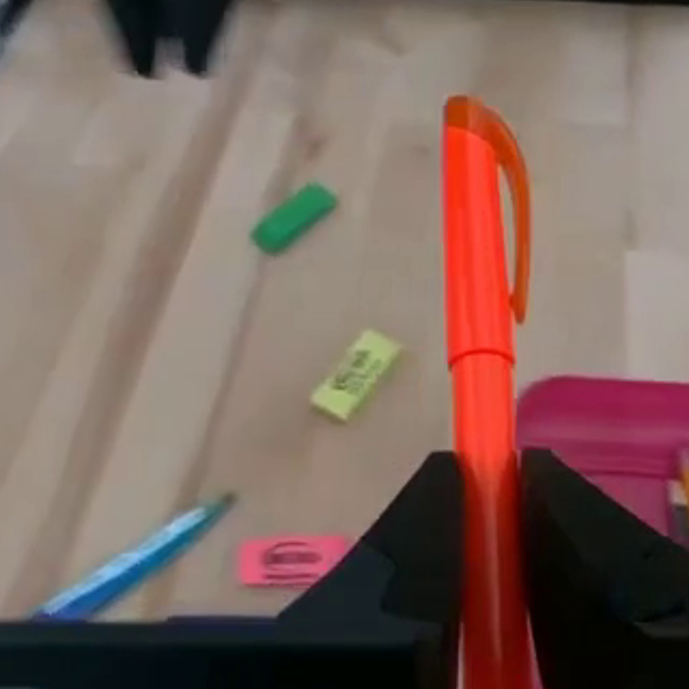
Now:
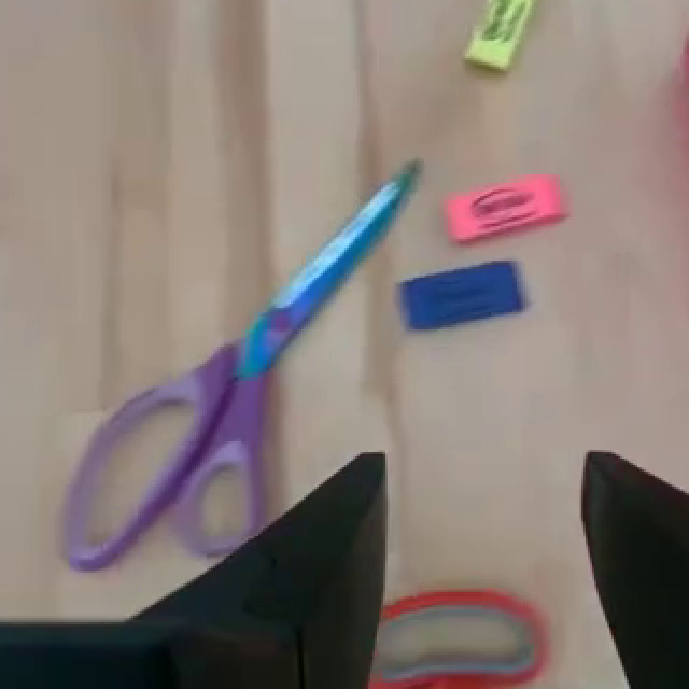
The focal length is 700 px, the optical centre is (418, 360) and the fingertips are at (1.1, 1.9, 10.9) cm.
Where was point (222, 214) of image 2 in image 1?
[46, 498]
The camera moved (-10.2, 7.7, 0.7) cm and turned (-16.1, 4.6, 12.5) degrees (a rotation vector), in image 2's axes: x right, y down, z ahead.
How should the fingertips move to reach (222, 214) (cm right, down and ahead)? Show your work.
Same point in image 1: (46, 498)
Lens distortion: small
Corrected for the turn = (46, 498) rotated by (16.1, -4.6, -12.5) degrees = (3, 387)
Disparity in x = 3 − 222 = -219 px
Pixels from centre = 3 − 418 = -415 px
Depth = (focal length × move right − pixels from centre × move ahead) / disparity = (700 × (-10.2) − (-415) × 0.7) / (-219) = (-7140 − (-290.5)) / (-219) = -6849.5 / (-219) = 31.3 cm
Right of the camera = (x − centre x) × depth / focal length = (222 − 418) × 31.3 / 700 = -8.8 cm
Down from the camera = (y − centre y) × depth / focal length = (214 − 360) × 31.3 / 700 = -6.5 cm
From the fingertips = (right, down, depth) − fingertips = (-8.8, -6.5, 31.3) − (1.1, 1.9, 10.9) = (-9.9, -8.4, 20.4) cm
Is that point where the fingertips would close? no
